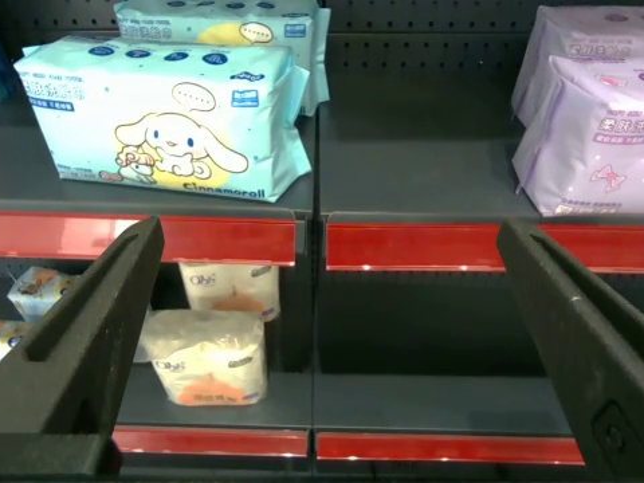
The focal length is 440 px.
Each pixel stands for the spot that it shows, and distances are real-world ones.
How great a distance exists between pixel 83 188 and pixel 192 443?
0.45m

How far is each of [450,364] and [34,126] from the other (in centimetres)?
67.4

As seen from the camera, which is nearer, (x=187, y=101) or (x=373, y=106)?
(x=187, y=101)

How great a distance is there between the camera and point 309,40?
435 mm

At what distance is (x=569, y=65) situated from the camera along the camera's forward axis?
0.35m

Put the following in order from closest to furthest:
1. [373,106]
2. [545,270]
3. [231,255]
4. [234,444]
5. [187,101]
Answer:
[545,270]
[187,101]
[231,255]
[373,106]
[234,444]

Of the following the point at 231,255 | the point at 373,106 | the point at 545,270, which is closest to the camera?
the point at 545,270

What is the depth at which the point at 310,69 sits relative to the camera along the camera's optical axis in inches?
18.03

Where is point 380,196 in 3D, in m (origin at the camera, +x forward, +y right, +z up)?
(0.383, 0.049, 0.038)

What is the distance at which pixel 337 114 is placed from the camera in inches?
19.63

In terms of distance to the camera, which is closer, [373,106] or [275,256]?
[275,256]

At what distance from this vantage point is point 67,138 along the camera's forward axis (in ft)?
1.15

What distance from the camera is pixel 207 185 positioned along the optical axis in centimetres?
35.7

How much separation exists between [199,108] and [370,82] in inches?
12.08

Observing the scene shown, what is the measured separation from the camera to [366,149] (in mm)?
444

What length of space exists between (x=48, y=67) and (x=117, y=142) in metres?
0.07

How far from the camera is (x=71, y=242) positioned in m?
0.36

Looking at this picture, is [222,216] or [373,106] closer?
[222,216]

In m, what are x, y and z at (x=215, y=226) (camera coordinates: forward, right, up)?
(0.356, -0.087, 0.012)

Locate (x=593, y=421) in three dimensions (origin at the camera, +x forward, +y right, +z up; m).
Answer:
(0.088, 0.053, -0.035)

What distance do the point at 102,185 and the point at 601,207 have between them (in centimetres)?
41.2

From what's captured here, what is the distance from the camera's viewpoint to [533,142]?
0.38 metres

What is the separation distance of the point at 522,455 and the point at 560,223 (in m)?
0.47
